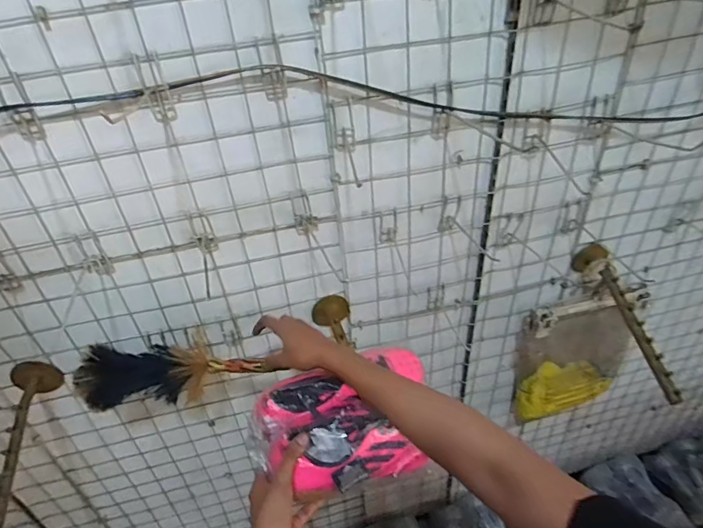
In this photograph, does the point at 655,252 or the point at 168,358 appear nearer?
the point at 168,358

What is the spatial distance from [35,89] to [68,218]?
169 mm

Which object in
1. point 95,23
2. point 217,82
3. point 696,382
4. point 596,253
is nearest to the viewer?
point 95,23

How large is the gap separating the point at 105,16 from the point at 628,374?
1333 millimetres

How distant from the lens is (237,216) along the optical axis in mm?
660

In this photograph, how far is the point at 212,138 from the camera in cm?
58.7

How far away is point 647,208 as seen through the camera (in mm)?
844

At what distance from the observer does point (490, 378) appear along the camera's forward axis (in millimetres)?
1053

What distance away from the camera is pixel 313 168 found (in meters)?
0.65

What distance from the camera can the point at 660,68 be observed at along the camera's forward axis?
0.69 m

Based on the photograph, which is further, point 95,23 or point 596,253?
point 596,253

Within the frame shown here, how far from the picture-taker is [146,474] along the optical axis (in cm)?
96.1

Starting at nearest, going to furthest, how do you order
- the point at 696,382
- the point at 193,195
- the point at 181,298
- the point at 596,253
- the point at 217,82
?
the point at 217,82, the point at 193,195, the point at 181,298, the point at 596,253, the point at 696,382

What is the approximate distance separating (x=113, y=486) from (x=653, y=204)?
1213mm

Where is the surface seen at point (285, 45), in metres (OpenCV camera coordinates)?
(-0.079, -0.261, 0.542)

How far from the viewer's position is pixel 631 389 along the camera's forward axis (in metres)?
1.23

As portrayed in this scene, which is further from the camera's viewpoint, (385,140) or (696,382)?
(696,382)

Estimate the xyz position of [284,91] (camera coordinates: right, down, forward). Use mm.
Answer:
(-85, -217, 573)

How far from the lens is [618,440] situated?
4.517ft

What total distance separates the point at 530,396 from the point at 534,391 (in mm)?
21

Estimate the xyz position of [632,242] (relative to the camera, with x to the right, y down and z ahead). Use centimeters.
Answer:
(53.5, -4.1, 88.5)

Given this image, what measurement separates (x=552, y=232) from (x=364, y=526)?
0.96 metres

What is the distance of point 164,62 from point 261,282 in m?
0.35
